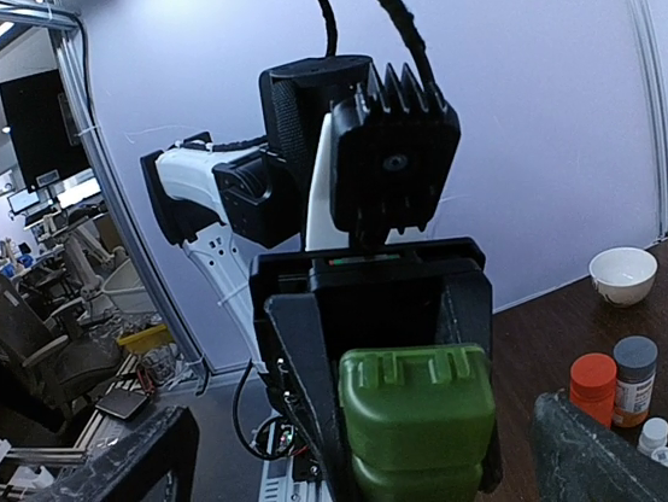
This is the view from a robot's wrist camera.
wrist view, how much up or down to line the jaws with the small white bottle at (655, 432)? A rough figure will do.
down by 237 mm

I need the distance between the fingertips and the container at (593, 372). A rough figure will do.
376 mm

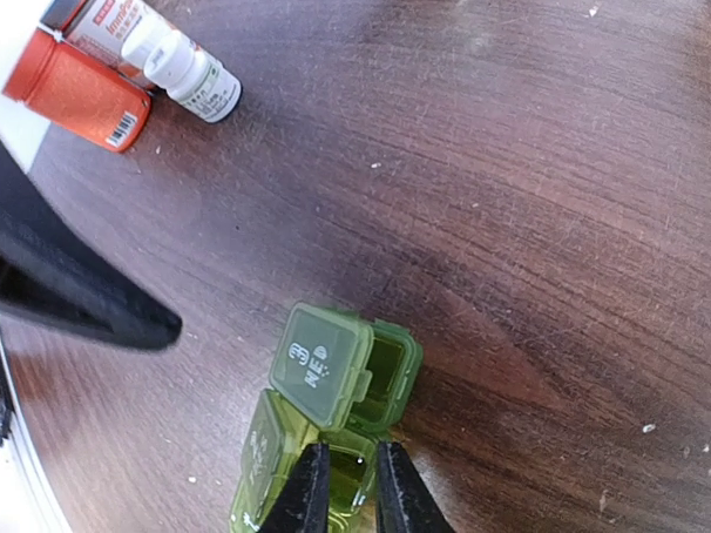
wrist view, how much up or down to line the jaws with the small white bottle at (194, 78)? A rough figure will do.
up by 94 mm

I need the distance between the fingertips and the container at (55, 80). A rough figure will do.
265 mm

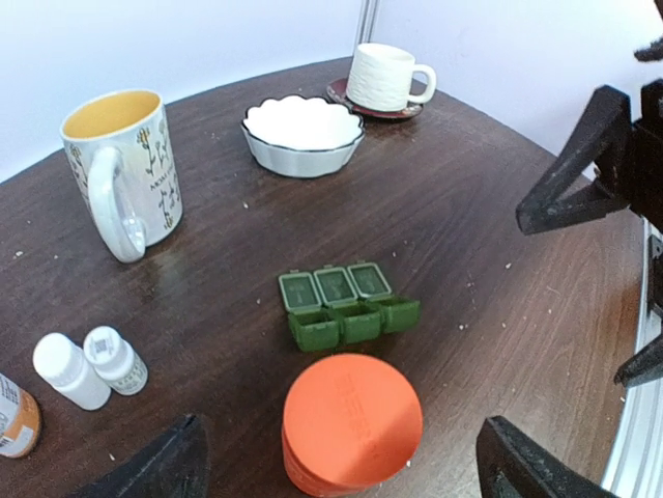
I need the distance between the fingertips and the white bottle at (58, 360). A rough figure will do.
172 mm

